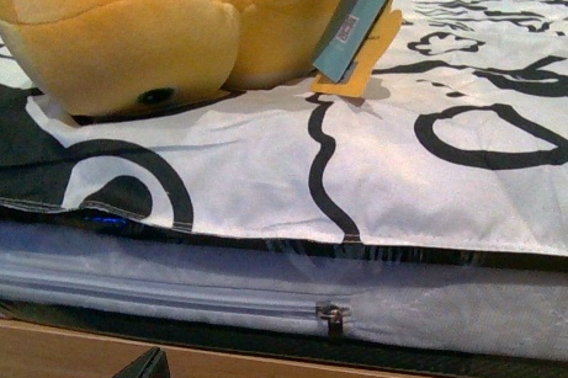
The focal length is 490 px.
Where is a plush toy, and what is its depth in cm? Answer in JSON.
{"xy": [117, 36], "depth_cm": 21.4}
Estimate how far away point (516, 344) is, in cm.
22.8
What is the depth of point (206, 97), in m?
0.268
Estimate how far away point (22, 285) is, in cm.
26.9
